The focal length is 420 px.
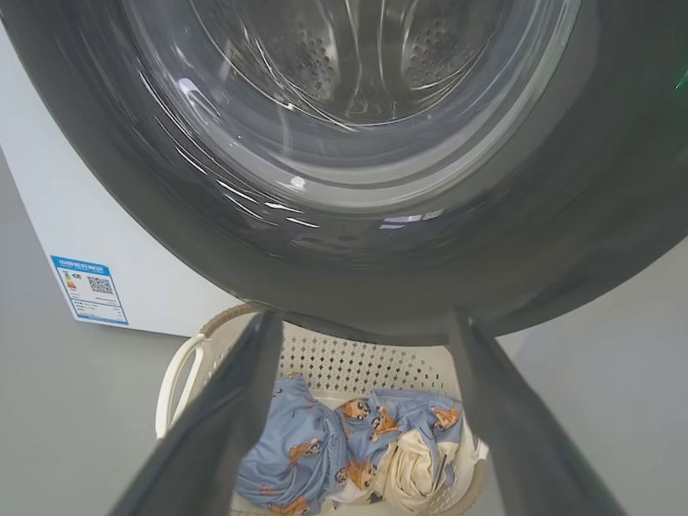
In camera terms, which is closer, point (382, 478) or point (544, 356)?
point (382, 478)

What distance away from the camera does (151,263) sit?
476 mm

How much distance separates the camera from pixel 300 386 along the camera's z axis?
488 millimetres

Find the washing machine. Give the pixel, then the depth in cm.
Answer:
(54, 203), 43.6 cm

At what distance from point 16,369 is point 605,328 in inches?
34.51

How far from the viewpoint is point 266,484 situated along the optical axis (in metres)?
0.406

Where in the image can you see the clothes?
(293,457)

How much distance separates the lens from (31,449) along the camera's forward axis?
0.458m

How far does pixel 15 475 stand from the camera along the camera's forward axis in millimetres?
438

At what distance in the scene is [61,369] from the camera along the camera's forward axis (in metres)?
0.528

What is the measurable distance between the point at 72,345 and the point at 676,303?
41.18 inches

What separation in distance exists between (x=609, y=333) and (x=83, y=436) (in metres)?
0.786

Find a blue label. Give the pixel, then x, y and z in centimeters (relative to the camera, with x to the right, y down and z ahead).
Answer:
[88, 288], at (-29.7, 3.6, 51.1)

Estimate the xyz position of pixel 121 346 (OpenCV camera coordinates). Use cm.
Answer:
(-28.4, 11.5, 56.2)

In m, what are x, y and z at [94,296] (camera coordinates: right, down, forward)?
(-0.294, 0.046, 0.520)

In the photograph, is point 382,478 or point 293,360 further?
point 293,360

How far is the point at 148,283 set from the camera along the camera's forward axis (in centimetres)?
49.9

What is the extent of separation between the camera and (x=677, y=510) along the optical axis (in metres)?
0.487

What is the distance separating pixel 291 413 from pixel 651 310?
734 mm
